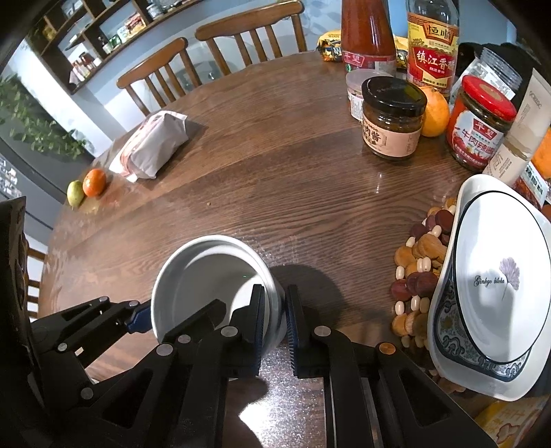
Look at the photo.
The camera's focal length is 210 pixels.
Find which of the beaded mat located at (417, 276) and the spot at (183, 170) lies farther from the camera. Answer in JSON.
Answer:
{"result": "spot at (183, 170)"}
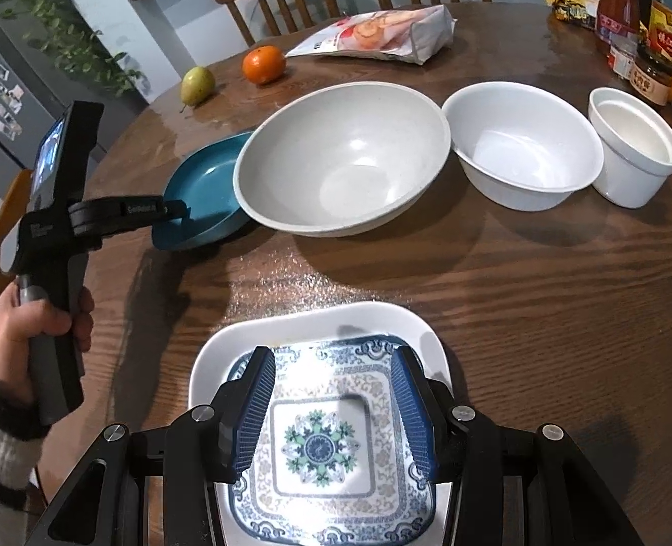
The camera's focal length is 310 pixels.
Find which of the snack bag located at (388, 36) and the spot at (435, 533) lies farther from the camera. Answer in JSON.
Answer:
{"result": "snack bag located at (388, 36)"}
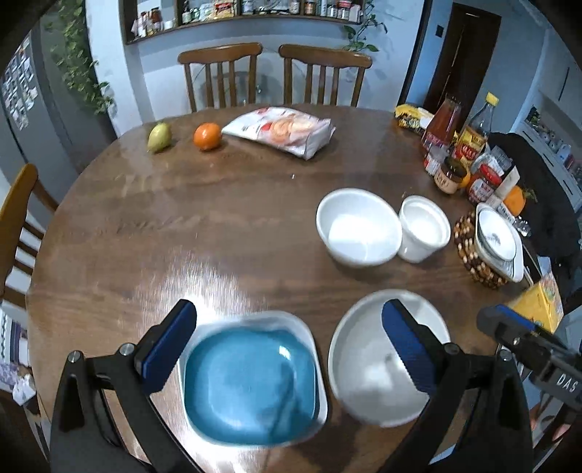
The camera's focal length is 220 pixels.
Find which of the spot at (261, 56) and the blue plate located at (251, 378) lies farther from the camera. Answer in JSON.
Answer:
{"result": "spot at (261, 56)"}
